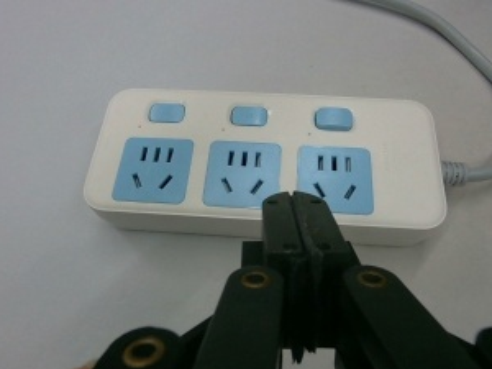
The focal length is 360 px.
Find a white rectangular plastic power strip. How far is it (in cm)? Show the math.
Location: (202, 151)
Edge pixels: (94, 156), (439, 175)
Size in pixels = sqrt((439 - 94)^2 + (175 - 156)^2) = 346 px
Physical size ≈ 16.5 cm
Distance from the camera = focal length * physical size / size in pixels = 360 * 16.5 / 346 = 17.2 cm
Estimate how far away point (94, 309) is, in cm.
17.1
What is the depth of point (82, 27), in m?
0.250
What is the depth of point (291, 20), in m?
0.249
